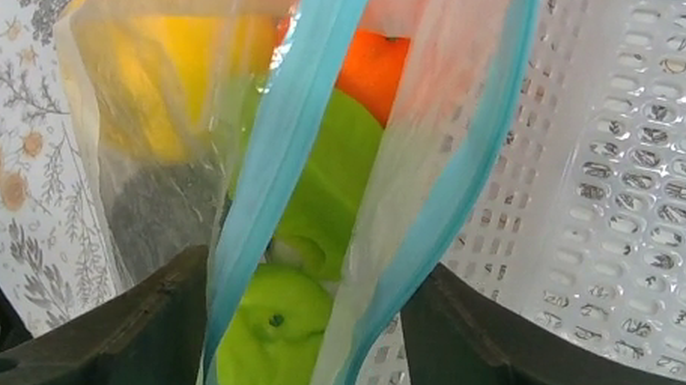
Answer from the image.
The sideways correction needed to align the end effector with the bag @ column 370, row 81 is 22 mm right.
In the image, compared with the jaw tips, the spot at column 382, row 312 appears lower.
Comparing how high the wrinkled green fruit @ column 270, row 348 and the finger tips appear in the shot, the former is lower.
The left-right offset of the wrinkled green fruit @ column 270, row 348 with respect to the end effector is 12 mm left.
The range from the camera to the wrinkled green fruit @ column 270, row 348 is 202 mm.
